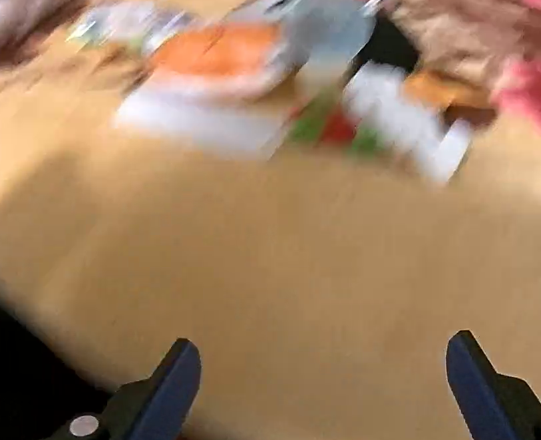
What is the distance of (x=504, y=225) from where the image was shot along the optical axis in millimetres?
200

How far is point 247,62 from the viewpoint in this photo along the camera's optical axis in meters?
0.279

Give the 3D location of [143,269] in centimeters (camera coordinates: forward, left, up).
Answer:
(19.5, 6.3, -2.4)

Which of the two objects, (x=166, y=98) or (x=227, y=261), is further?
(x=166, y=98)

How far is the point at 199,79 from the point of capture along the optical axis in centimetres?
28.6

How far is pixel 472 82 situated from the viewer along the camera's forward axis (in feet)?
1.007

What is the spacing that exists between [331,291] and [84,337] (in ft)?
0.408

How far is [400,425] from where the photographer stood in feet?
0.444

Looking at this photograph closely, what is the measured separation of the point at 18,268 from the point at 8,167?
9.8 cm

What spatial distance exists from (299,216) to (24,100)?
0.305 metres

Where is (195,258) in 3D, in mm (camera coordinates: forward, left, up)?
(196, 37, -18)

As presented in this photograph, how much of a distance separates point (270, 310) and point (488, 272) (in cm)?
10.7

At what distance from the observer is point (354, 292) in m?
0.176

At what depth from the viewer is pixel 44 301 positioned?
0.198m

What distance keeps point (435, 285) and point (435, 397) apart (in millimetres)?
55

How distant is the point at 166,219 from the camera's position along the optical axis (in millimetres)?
214

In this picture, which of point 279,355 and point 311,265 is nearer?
point 279,355

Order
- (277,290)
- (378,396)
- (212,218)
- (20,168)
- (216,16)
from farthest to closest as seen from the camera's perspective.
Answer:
(216,16)
(20,168)
(212,218)
(277,290)
(378,396)

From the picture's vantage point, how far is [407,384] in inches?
5.72

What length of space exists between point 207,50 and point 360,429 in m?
0.270

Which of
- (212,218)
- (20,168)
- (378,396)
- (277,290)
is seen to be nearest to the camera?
(378,396)

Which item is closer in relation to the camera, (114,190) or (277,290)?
(277,290)

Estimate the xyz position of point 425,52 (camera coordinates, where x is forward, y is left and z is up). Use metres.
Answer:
(0.337, -0.139, 0.158)
